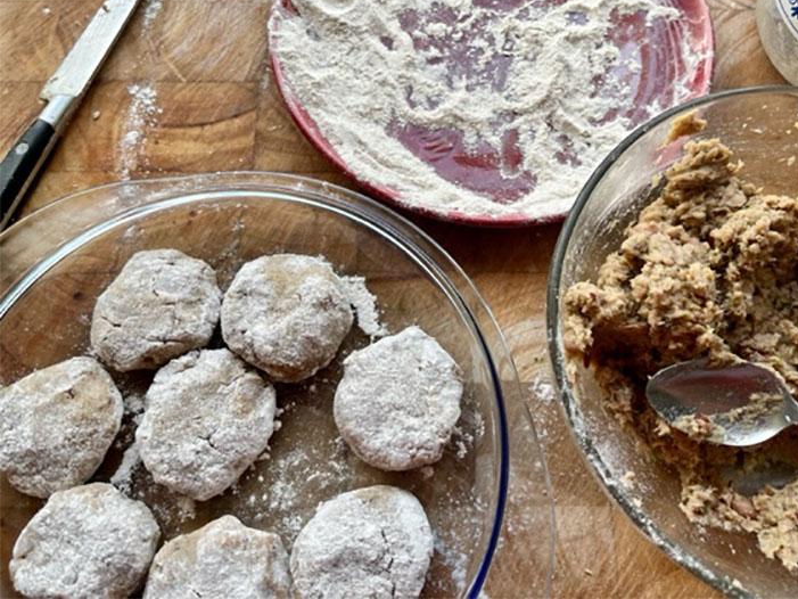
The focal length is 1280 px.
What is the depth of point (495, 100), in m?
0.605
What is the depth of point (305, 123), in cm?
57.6
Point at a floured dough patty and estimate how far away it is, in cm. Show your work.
Pixel: (205, 423)
Edge pixels: (169, 487), (240, 359)
Apparent size = sqrt((240 - 169)^2 + (487 - 359)^2) = 146 px
True size: about 6.2 cm
Depth = focal length * true size / apparent size = 1280 * 6.2 / 146 = 54.4 cm
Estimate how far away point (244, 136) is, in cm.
59.5
